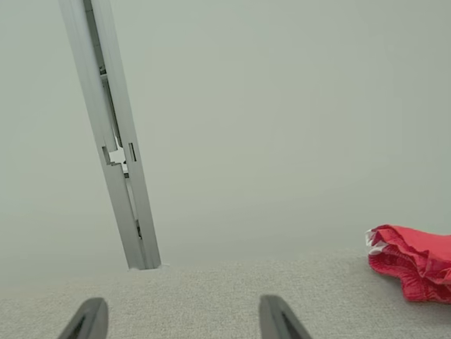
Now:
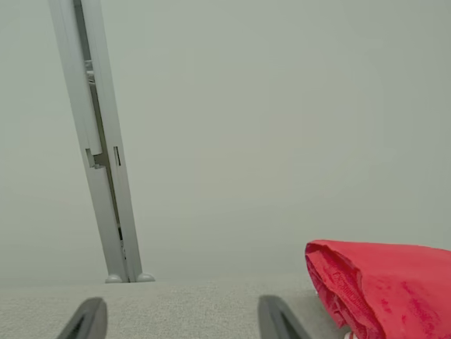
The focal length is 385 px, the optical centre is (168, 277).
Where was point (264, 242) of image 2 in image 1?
[279, 226]
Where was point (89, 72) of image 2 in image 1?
[101, 72]
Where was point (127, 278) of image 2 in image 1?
[147, 270]
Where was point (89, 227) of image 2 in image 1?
[108, 223]
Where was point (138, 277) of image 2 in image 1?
[158, 268]
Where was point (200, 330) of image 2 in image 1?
[231, 301]
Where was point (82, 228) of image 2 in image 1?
[101, 224]
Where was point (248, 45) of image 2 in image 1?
[254, 36]
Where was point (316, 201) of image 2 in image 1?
[327, 183]
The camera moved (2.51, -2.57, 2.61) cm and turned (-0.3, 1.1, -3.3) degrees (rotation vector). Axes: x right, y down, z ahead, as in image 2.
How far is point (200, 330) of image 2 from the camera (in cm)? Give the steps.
In image 1: (231, 301)
Lens distortion: small
Without the rotation = (231, 301) rotated by (0.3, -1.1, 3.3) degrees = (222, 302)
Shift in y = 302 - 330 = -28 px
Pixels from centre = 302 - 277 = 25 px
Depth = (focal length * move down - pixels from centre * move ahead) / shift = (385 * (-2.57) - 25 * 2.61) / (-28) = (-989.45 - 65.25) / (-28) = -1054.7 / (-28) = 37.7 cm
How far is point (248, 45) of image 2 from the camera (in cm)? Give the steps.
In image 1: (254, 36)
Lens distortion: small
Without the rotation = (254, 36) rotated by (0.3, -1.1, 3.3) degrees = (260, 39)
Shift in x = 260 - 248 = 12 px
Pixels from centre = 260 - 168 = 92 px
Depth = (focal length * move right - pixels from centre * move ahead) / shift = (385 * 2.51 - 92 * 2.61) / 12 = (966.35 - 240.12) / 12 = 726.23 / 12 = 60.5 cm
